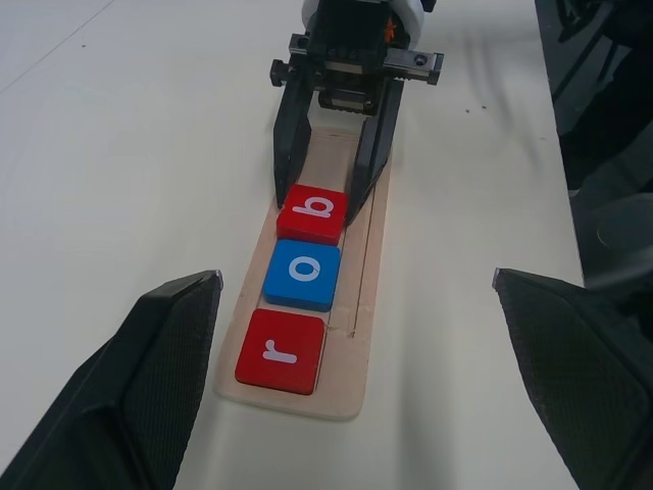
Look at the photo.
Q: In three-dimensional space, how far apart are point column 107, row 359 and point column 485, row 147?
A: 0.251 m.
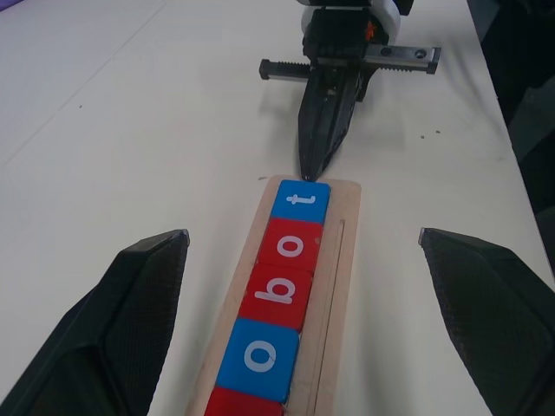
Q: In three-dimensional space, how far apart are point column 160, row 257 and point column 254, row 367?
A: 0.103 m.
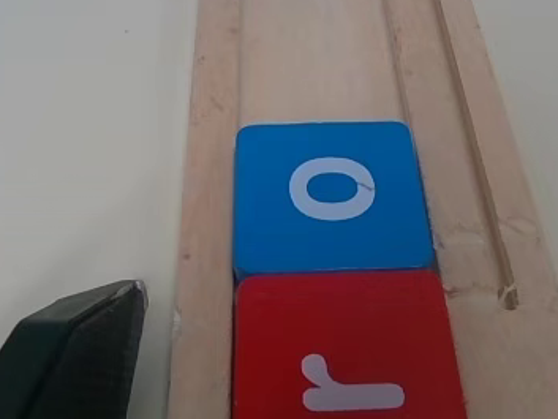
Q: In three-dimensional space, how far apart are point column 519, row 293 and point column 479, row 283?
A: 0.006 m.
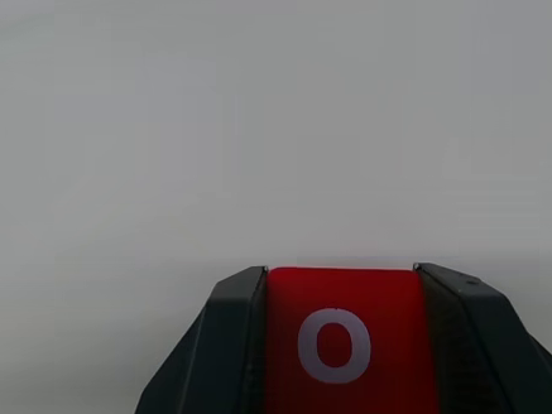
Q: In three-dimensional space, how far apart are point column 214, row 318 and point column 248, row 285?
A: 0.013 m.
